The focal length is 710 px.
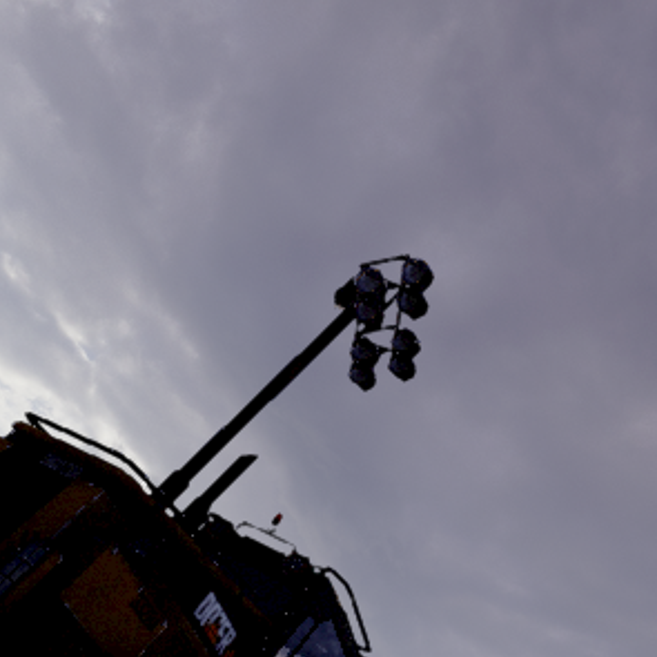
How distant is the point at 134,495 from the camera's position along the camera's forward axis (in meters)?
4.35

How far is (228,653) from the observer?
533cm

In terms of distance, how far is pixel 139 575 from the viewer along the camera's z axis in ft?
14.4

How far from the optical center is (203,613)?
5.03 metres

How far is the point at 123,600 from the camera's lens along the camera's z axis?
3.90 m

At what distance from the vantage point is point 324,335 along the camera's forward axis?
13353 mm

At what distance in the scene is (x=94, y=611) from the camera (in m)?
3.74

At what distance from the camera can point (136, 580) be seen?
156 inches

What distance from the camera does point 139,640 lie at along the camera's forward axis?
4.05 meters
